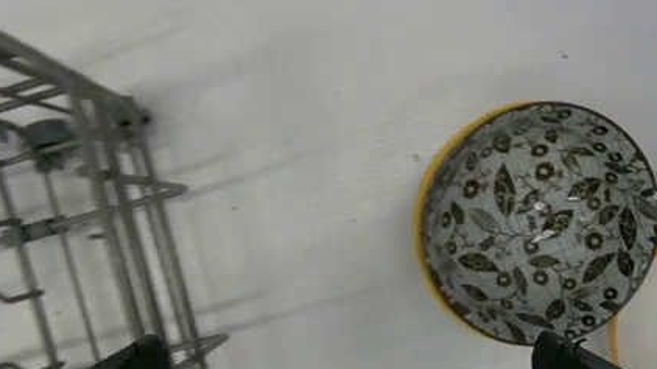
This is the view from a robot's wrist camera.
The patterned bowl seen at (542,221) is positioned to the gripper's right.
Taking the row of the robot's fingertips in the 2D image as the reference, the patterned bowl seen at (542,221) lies above it.
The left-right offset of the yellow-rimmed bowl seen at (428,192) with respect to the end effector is 3.9 cm to the right.
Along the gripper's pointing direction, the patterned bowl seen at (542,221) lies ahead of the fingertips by 14.3 cm.
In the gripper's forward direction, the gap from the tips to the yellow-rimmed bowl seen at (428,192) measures 15.0 cm.
